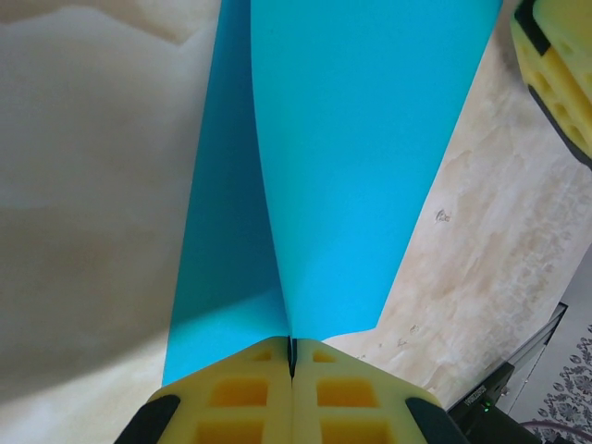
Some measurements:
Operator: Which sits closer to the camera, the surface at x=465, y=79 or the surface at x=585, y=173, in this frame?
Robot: surface at x=465, y=79
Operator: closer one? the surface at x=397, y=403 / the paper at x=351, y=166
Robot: surface at x=397, y=403
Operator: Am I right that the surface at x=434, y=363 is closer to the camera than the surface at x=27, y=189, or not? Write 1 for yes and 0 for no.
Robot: 0
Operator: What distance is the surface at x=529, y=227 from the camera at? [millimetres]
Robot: 265
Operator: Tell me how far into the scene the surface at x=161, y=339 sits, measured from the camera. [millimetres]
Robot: 95
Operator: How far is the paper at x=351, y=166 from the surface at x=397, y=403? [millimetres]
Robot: 71
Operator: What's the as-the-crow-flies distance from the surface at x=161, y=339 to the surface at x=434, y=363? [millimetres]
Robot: 219
